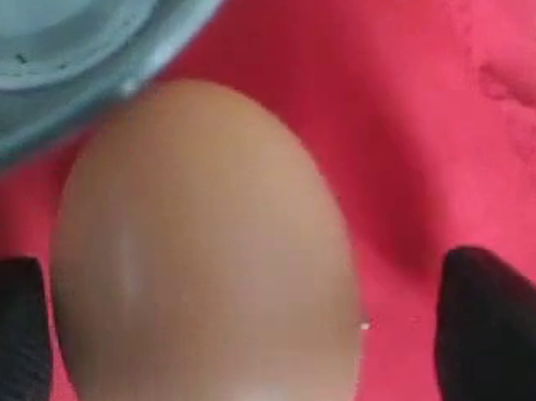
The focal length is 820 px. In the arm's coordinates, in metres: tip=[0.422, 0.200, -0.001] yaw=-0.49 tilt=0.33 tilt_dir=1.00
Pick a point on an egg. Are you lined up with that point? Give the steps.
Egg: pixel (200, 283)
Where the gripper would land: (241, 313)
Error right in the picture ≈ -0.007 m
Error up in the picture ≈ 0.011 m
Picture right, in the arm's axes = (cos(yaw), sin(yaw)) = (cos(-0.49), sin(-0.49)) = (0.882, -0.471)
Picture up, in the arm's axes = (-sin(yaw), cos(yaw)) = (0.471, 0.882)
Move = error right * picture right + error up * picture up = -0.007 * (0.882, -0.471) + 0.011 * (0.471, 0.882) = (-0.001, 0.013) m
New position = tip + move = (0.422, 0.200) + (-0.001, 0.013) = (0.421, 0.213) m
Length of the move = sqrt((-0.001)^2 + 0.013^2) = 0.013 m
Lined up (within 0.02 m)? 0.013 < 0.02, so yes
